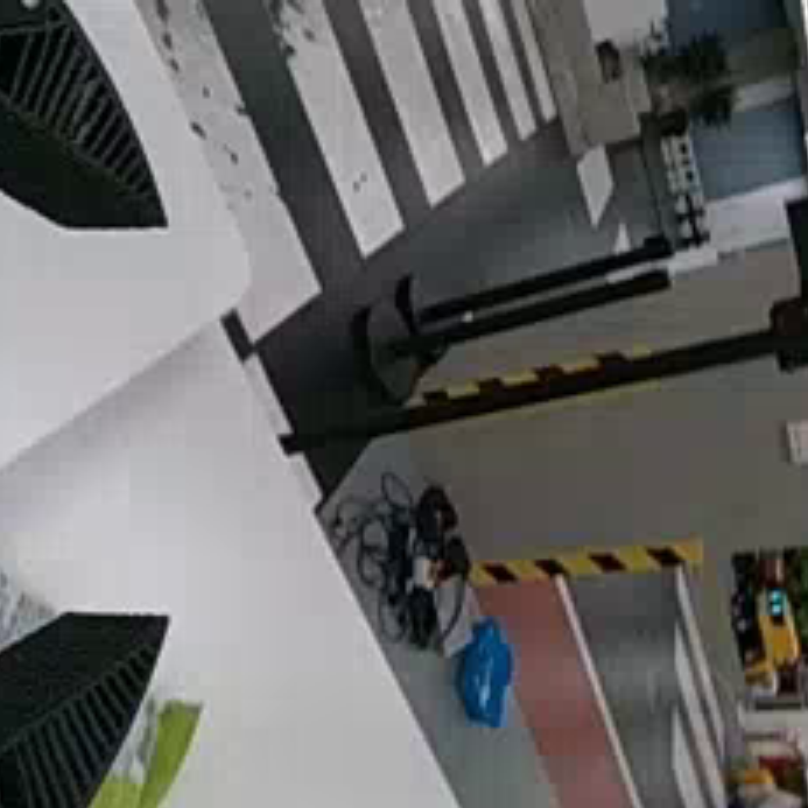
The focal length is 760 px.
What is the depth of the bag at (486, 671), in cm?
240.3
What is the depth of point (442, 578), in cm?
234.6
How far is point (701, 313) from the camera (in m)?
2.343
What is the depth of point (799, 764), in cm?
865.4
